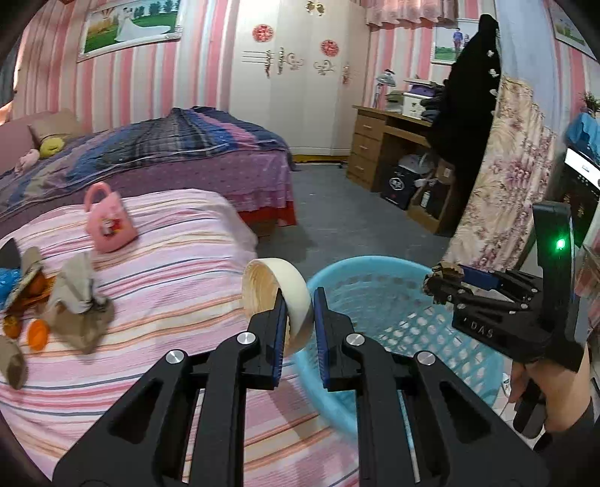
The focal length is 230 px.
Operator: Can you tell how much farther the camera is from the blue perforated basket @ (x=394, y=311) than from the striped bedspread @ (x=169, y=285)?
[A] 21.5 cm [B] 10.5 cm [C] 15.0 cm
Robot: [B]
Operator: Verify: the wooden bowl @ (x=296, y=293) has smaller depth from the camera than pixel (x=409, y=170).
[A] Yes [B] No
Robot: [A]
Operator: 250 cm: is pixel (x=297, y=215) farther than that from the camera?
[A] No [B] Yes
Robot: [A]
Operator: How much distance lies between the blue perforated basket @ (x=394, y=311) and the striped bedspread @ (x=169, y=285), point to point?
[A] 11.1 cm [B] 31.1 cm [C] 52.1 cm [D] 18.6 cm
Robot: [B]
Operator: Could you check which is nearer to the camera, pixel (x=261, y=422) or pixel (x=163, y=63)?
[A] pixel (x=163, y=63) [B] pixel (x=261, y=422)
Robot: [B]
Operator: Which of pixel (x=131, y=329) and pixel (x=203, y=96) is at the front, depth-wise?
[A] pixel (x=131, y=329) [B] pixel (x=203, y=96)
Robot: [A]
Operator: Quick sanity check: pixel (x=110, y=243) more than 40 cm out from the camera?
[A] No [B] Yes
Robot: [A]
